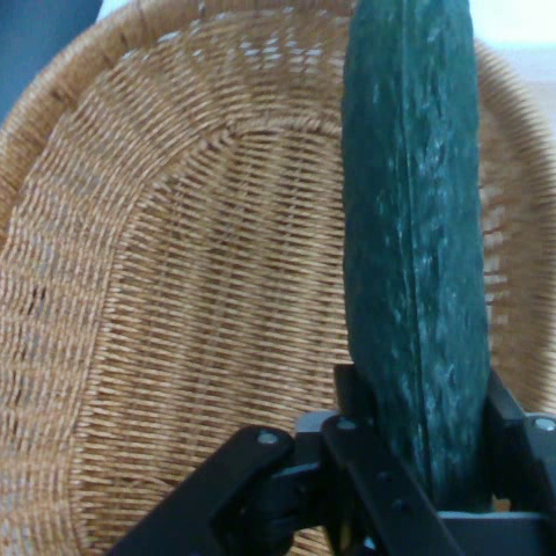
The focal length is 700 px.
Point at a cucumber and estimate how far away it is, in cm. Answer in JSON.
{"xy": [416, 309], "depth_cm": 14.8}
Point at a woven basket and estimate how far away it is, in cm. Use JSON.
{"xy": [143, 307], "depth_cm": 36.3}
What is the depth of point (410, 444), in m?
0.15
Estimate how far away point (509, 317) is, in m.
0.31
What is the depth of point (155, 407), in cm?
35.5
